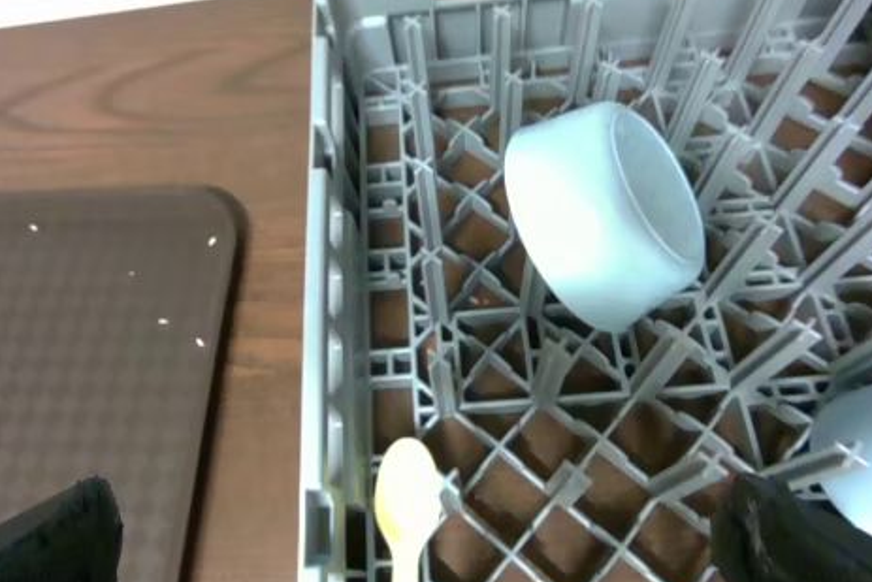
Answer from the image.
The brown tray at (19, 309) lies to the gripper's left.
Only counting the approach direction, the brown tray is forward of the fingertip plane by 30 cm.
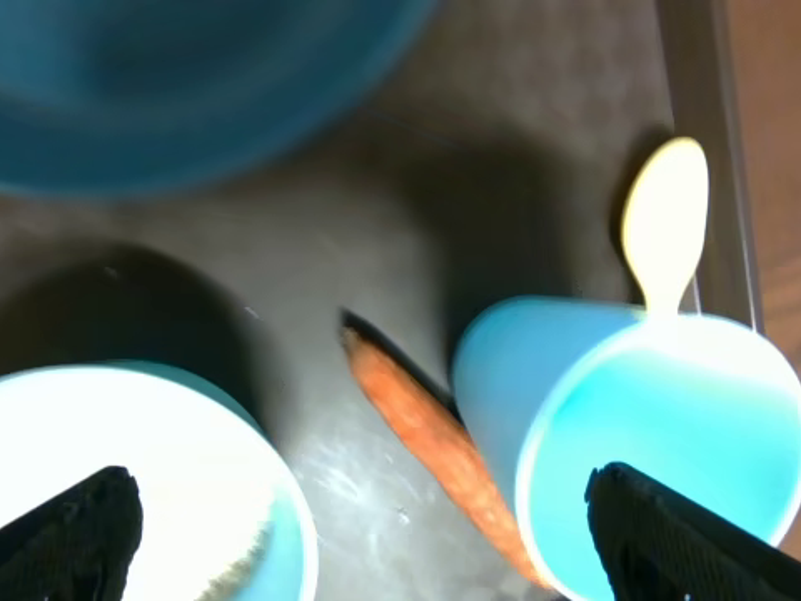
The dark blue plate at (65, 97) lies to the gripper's left.
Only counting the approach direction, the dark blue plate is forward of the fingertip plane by 11 cm.
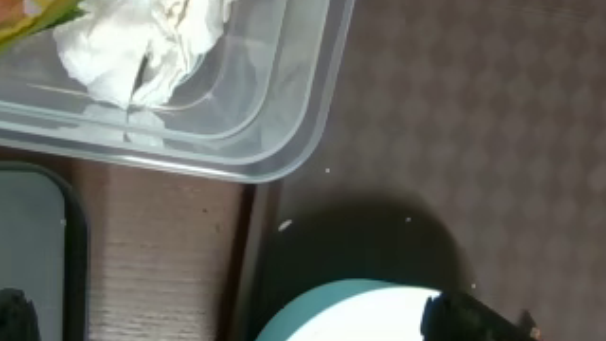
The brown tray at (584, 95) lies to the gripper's right.
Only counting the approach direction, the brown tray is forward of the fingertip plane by 20 cm.
